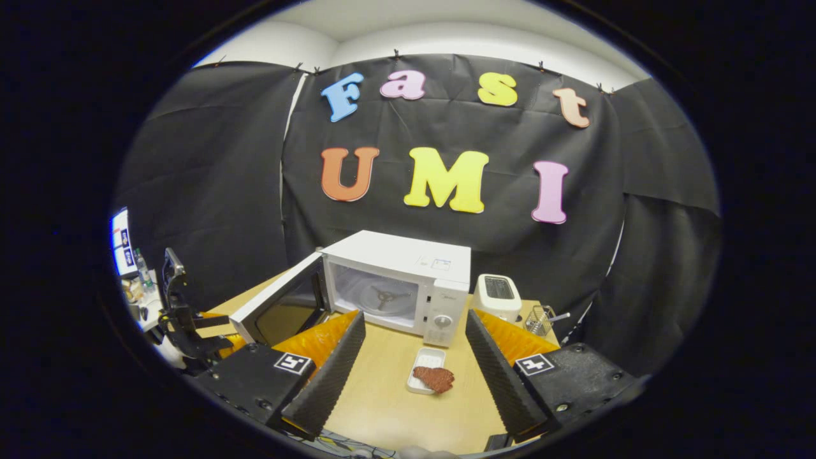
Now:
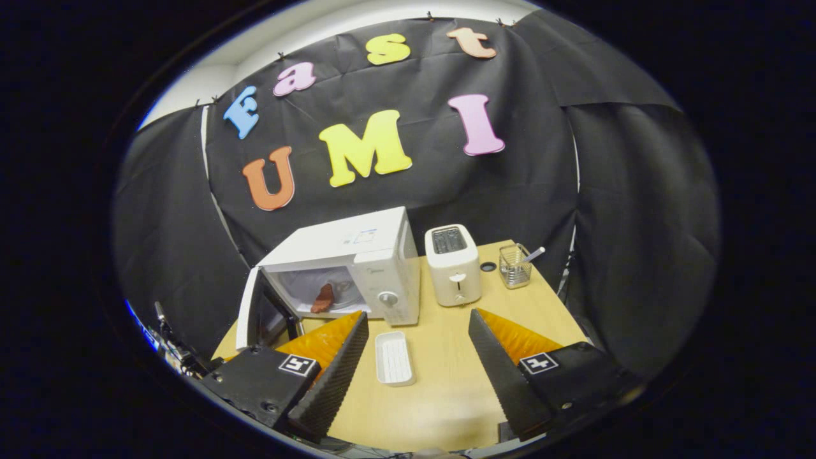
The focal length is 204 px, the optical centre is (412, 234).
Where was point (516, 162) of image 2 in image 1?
[568, 236]
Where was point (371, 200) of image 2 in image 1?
[434, 228]
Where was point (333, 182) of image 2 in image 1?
[406, 199]
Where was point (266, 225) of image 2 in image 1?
[322, 211]
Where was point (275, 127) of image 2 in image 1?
[370, 125]
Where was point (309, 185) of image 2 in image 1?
[382, 193]
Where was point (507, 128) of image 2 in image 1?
[573, 203]
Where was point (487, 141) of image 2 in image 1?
[553, 211]
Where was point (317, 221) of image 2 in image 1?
[379, 228]
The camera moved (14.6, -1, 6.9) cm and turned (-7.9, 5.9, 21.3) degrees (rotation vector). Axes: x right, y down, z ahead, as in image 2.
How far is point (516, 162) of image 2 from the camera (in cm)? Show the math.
In image 1: (568, 236)
Lens distortion: too large to triangulate
Depth by eye ≈ 73.2 cm
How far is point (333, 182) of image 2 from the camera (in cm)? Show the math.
In image 1: (406, 199)
Lens distortion: too large to triangulate
Depth by eye ≈ 82.7 cm
